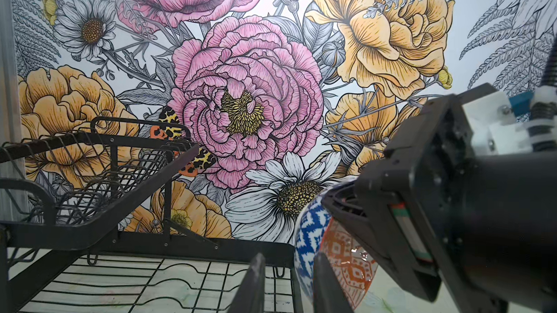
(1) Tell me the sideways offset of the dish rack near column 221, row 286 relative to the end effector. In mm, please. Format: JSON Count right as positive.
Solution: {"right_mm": -124}
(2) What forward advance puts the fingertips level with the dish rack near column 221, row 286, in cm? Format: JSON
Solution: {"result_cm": 19.4}
